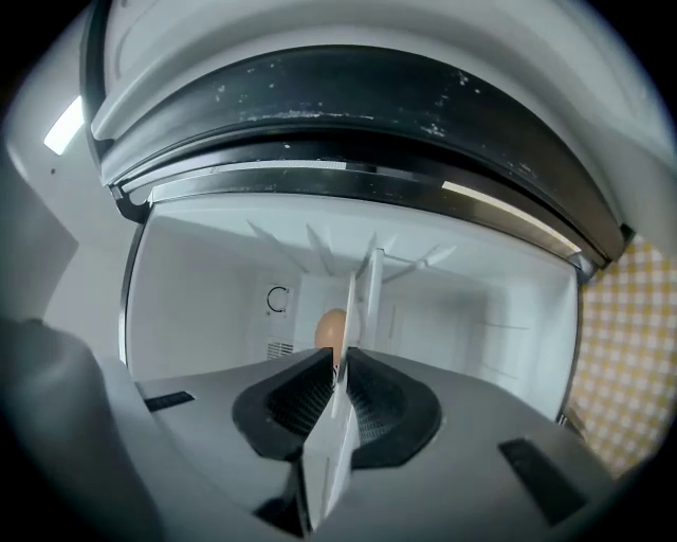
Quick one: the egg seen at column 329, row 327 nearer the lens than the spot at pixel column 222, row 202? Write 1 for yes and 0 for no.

0

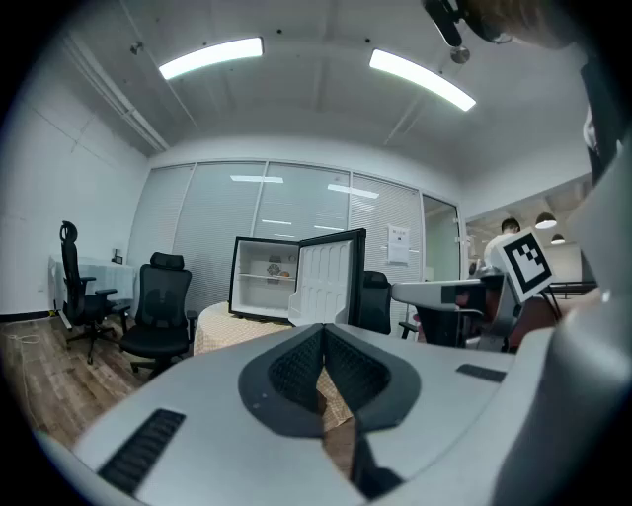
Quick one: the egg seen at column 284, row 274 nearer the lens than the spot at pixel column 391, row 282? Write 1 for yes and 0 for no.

1

